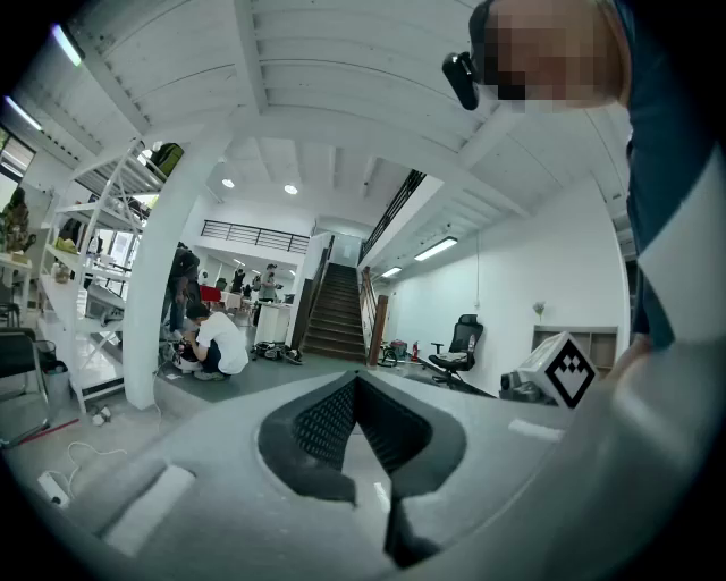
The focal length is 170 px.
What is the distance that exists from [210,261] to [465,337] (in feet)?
29.180

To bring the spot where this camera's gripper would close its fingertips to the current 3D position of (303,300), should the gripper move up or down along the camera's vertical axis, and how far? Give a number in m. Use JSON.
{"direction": "down", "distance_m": 0.124}

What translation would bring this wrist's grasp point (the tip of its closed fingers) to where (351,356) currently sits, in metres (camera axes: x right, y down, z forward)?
(-0.199, 1.166, 2.845)

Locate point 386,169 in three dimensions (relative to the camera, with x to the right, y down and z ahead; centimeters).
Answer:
(76.0, -371.0, 462.6)

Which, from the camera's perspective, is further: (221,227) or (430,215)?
(221,227)

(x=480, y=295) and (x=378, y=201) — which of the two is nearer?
(x=480, y=295)

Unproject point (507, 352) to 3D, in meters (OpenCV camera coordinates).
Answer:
(1.816, 0.786, 1.674)

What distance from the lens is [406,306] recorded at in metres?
4.655

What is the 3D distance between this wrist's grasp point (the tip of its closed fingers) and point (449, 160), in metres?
1.835

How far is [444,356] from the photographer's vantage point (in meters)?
2.184

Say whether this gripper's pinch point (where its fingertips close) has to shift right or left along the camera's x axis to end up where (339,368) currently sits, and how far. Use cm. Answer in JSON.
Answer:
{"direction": "left", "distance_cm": 33.7}

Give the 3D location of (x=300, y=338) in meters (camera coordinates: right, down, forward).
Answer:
(-1.008, 0.809, 2.649)

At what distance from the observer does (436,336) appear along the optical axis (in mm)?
3179

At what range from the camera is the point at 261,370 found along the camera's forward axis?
66.91 inches

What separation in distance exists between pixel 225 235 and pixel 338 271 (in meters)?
4.839

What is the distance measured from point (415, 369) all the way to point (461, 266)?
2117 millimetres

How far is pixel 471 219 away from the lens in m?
2.273

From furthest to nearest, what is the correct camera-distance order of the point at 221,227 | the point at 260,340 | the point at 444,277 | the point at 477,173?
the point at 221,227 → the point at 444,277 → the point at 260,340 → the point at 477,173

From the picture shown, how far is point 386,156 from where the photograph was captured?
4.311 feet

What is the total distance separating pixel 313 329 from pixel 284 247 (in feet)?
13.993

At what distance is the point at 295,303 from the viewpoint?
270.2cm

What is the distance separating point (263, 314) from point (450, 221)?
10.806 feet

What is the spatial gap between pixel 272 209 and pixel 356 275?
4.344 meters

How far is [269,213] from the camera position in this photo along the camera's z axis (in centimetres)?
603.1

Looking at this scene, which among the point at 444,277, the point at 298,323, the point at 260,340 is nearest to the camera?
the point at 260,340

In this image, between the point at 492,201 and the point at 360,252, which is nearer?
the point at 492,201

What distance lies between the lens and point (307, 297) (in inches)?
108.85
